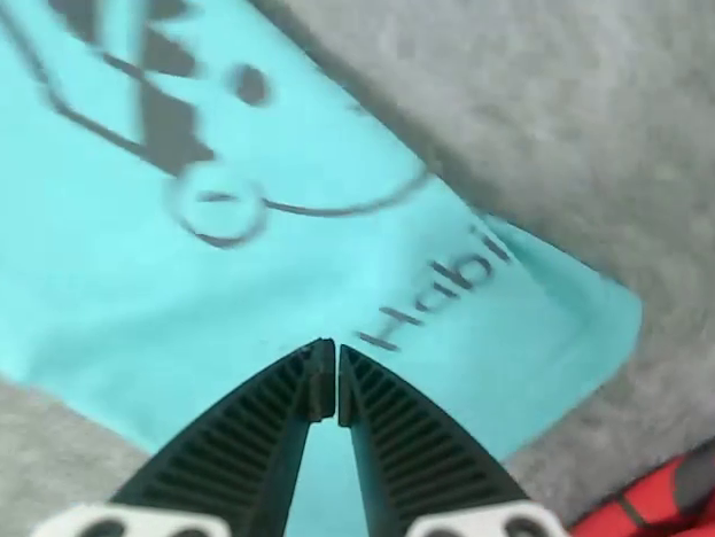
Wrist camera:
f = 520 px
When the spot at (133,67) and the spot at (660,231) are compared by camera distance, the farther is the spot at (660,231).
